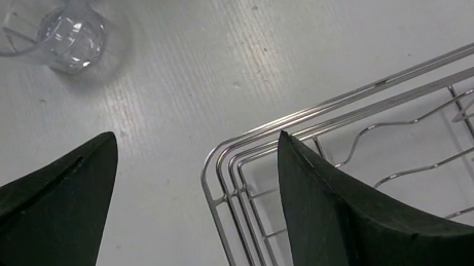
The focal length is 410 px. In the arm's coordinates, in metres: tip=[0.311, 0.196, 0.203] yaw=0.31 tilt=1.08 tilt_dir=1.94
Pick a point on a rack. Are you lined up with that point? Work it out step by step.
Rack: at (435, 134)
Where the gripper would land if it went straight down: (231, 160)
Gap right in the picture ≈ 0.163 m
Gap up in the picture ≈ 0.019 m
Picture right, in the arm's axes = (cos(yaw), sin(yaw)) = (cos(0.31), sin(0.31)) = (0.952, 0.305)
Picture up, in the arm's axes = (-sin(yaw), cos(yaw)) = (-0.305, 0.952)
Move = gap right · picture right + gap up · picture up = 0.163 · (0.952, 0.305) + 0.019 · (-0.305, 0.952) = (0.149, 0.068) m
Target = tip + move = (0.311, 0.196) + (0.149, 0.068) = (0.460, 0.264) m
Distance to move = √(0.149² + 0.068²) = 0.164 m
Lined up (within 0.02 m)? 0.164 ≥ 0.02, so no
